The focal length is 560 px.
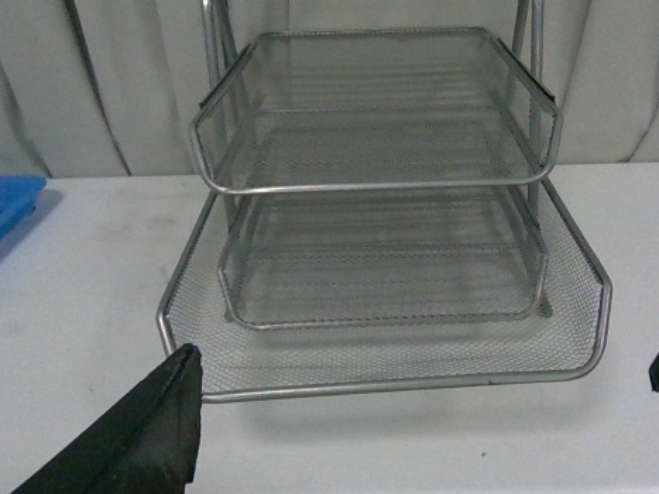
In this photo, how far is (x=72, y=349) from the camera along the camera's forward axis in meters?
0.500

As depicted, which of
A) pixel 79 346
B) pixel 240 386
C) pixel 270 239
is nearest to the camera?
pixel 240 386

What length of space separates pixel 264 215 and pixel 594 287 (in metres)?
0.405

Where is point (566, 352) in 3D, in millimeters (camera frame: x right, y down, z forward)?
(137, 61, 319)

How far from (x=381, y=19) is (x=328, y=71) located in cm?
8.8

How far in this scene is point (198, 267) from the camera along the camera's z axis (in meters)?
0.387

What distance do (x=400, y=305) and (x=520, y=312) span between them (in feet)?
0.351

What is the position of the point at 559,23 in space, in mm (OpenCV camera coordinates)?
(260, -253, 608)

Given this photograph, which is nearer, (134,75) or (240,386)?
(240,386)

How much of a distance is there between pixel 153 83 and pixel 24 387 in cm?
37.9

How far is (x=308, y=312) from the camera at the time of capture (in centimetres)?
51.4

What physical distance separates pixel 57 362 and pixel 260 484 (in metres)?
0.222

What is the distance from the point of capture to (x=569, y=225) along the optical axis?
36.1 cm

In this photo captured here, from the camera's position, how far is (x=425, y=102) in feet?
2.223

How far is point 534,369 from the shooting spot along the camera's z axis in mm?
317

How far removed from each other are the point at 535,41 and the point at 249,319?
0.350m

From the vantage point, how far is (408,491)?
0.365 metres

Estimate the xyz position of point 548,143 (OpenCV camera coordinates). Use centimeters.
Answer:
(16.0, -7.6, 39.9)

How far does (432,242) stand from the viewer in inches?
23.36

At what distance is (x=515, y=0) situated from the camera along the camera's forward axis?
0.596 meters

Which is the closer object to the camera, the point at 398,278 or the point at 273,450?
the point at 273,450

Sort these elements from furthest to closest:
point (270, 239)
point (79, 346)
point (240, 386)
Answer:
1. point (270, 239)
2. point (79, 346)
3. point (240, 386)

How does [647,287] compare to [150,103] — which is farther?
[150,103]
